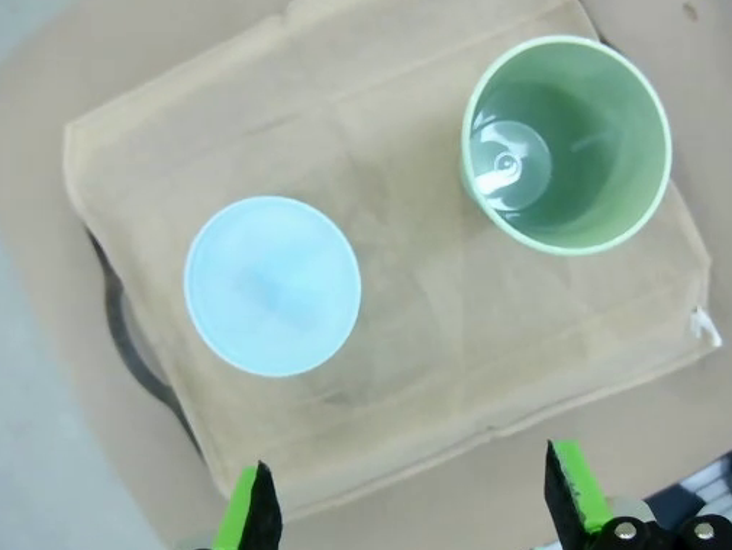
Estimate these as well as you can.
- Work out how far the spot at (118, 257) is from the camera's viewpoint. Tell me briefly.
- Depth: 355 millimetres.
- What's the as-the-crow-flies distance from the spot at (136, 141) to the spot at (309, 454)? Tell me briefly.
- 261 millimetres or so.
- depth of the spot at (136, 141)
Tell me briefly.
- Its depth is about 342 millimetres.
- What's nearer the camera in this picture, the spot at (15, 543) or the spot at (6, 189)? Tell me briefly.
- Pretty sure it's the spot at (6, 189).
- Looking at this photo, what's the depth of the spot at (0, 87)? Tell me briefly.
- 338 millimetres from the camera.
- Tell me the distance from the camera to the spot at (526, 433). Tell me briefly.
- Roughly 388 millimetres from the viewpoint.
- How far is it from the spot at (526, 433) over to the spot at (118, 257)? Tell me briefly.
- They're about 338 millimetres apart.
